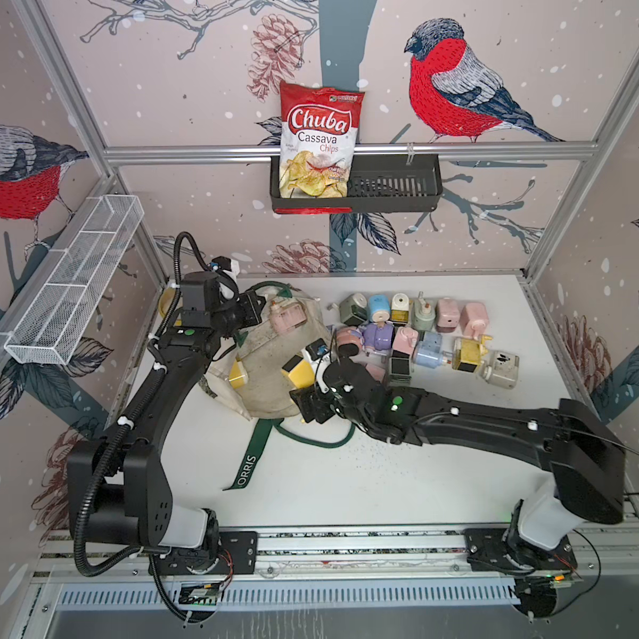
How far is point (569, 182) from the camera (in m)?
1.027
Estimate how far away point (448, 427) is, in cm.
53.2
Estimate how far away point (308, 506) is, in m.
0.807
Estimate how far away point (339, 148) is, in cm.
86.7
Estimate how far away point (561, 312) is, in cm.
112.7
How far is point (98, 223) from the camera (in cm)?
89.2
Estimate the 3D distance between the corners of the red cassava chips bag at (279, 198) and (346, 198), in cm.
15.8
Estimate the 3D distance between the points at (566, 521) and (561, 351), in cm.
68.5
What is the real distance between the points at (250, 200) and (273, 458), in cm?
68.0
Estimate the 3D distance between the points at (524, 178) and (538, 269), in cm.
33.5
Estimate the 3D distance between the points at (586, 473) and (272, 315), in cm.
76.8
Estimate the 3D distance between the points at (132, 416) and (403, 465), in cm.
60.3
